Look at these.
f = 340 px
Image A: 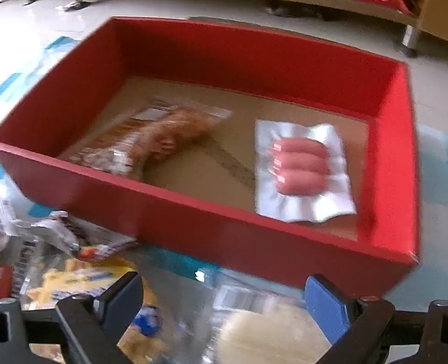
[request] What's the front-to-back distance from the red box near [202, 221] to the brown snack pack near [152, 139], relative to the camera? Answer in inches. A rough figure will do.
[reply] 3 inches
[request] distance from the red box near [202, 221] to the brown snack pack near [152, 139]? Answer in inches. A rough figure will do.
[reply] 4 inches
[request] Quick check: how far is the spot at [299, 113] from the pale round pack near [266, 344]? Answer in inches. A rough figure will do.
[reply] 8 inches
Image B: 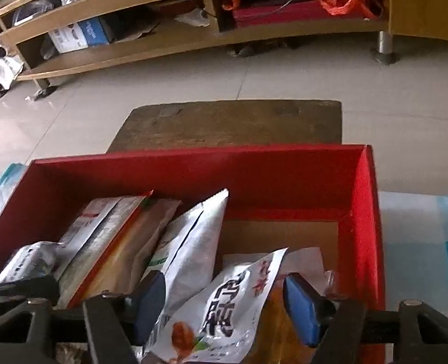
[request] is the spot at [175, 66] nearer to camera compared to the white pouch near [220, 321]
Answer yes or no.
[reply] No
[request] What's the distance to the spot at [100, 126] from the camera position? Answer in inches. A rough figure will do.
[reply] 34 inches
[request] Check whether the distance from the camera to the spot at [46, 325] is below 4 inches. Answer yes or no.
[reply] Yes
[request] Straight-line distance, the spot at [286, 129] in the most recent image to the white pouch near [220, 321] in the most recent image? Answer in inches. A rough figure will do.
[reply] 10 inches
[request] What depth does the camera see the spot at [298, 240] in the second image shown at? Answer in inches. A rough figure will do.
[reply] 10 inches
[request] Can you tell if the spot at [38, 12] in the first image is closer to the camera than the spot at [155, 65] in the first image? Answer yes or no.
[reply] No
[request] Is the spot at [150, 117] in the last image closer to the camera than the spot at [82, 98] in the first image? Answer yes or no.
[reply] No
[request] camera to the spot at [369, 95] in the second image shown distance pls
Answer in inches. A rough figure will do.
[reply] 28 inches
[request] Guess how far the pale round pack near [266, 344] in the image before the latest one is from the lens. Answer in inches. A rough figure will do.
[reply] 6 inches
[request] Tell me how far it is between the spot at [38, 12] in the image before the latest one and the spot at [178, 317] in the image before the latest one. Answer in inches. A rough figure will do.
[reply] 55 inches
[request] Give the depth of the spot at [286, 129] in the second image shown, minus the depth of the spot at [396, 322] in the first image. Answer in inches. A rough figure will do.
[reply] 11 inches
